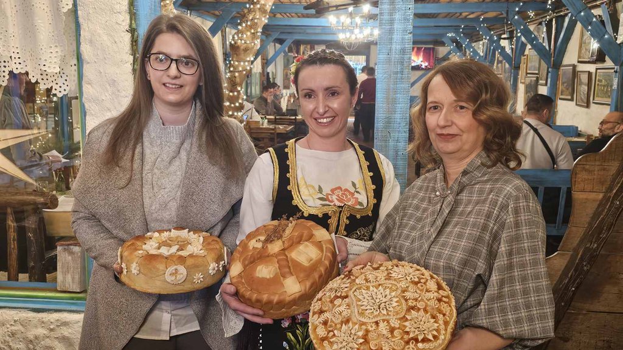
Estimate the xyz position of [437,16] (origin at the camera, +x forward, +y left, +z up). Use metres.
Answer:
(11.71, -3.15, 3.99)

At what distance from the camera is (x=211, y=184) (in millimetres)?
1765

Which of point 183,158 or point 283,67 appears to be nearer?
point 183,158

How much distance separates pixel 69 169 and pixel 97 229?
4.22 ft

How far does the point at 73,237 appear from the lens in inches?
111

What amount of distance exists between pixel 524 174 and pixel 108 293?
2960mm

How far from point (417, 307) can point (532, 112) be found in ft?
12.9

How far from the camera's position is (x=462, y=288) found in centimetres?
125

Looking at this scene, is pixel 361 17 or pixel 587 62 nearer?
pixel 587 62

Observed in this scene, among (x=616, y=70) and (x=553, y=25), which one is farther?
(x=553, y=25)

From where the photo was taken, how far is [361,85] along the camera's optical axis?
911 cm

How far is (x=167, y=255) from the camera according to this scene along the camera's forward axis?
1.45 meters

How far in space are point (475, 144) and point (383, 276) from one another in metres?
0.46

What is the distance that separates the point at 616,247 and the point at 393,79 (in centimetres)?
127

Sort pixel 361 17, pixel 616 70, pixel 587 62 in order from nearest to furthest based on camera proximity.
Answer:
1. pixel 616 70
2. pixel 587 62
3. pixel 361 17

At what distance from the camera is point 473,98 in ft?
4.18

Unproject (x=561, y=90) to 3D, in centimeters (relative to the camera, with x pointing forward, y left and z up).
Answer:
(905, -486, 163)

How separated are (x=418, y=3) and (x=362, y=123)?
8.61ft

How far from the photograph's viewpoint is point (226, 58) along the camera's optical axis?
35.1 feet

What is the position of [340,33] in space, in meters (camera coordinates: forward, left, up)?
(11.02, -0.68, 3.35)

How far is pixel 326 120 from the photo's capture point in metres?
1.61

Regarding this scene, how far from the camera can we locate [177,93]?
1688 mm

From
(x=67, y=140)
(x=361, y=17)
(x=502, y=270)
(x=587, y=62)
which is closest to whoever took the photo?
(x=502, y=270)
